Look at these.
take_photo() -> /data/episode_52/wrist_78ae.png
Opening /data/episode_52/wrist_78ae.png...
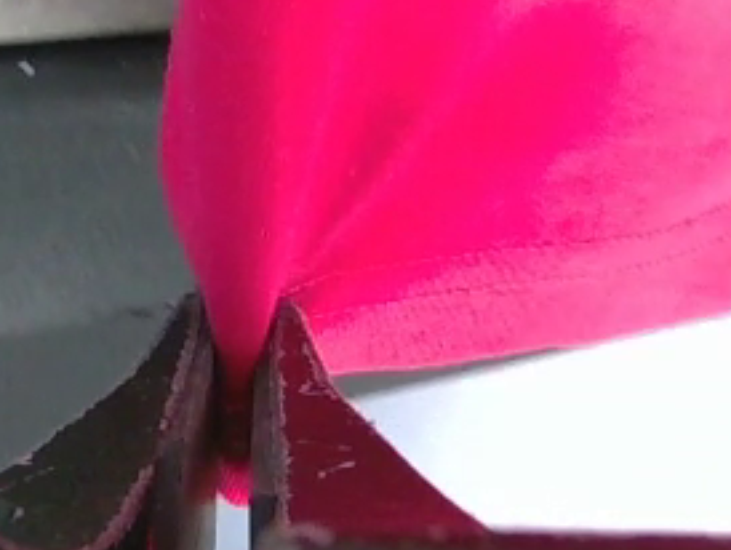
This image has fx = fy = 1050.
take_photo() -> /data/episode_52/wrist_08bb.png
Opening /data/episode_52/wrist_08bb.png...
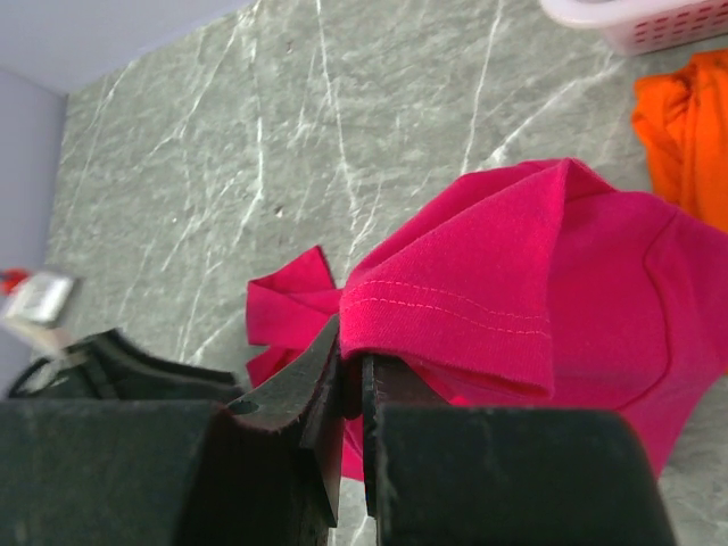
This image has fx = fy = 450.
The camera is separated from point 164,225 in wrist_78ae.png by 19.3 cm.
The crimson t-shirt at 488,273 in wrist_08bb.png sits 14.3 cm from the camera.
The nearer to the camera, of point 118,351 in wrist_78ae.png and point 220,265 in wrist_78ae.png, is point 220,265 in wrist_78ae.png.
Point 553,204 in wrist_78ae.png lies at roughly 19.2 cm from the camera.
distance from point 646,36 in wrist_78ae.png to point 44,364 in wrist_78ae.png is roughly 13.1 cm
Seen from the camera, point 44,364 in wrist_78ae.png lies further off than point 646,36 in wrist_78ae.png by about 3.1 cm.
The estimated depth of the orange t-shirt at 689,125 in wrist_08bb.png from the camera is 28.2 cm.
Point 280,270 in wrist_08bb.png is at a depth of 45.9 cm.
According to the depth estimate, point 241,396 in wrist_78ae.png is 10.5 cm from the camera.
